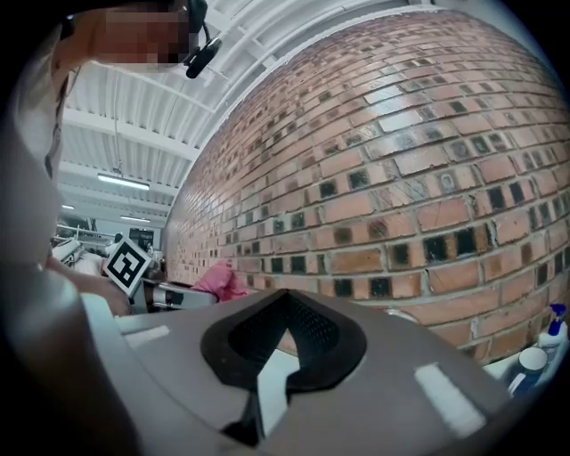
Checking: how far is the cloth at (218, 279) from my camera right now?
0.211 m.

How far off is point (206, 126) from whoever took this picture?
1.483 m.

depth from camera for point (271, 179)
0.472 m.

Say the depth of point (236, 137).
0.761 m.

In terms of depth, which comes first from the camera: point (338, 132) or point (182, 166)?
Point (338, 132).

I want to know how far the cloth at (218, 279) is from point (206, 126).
2.218 m.

